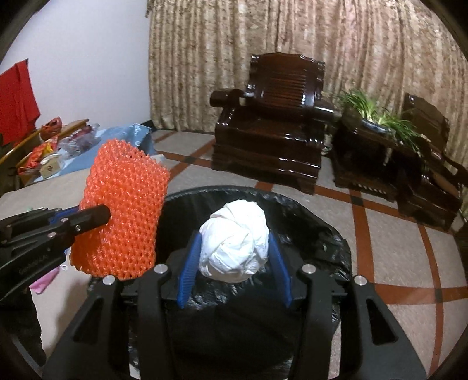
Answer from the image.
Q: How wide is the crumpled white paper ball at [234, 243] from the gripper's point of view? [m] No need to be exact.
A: Best guess: 0.04 m.
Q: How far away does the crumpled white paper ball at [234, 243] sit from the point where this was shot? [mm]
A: It's roughly 96 mm from the lens.
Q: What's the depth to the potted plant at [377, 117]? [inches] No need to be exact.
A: The potted plant at [377, 117] sits about 37 in away.
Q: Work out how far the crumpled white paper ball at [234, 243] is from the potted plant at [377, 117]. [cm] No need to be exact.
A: Roughly 147 cm in a straight line.
